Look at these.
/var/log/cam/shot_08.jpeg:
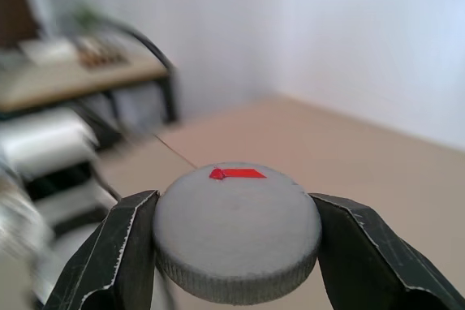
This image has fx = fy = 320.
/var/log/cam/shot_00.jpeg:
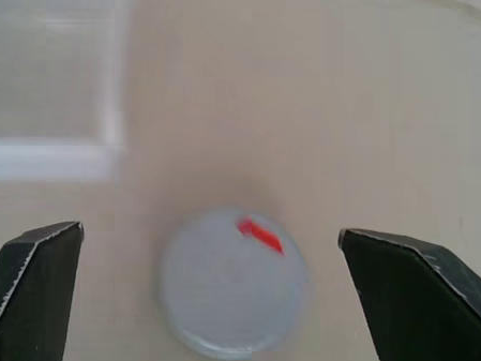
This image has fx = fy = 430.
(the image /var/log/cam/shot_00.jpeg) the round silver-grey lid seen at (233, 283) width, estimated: 49mm
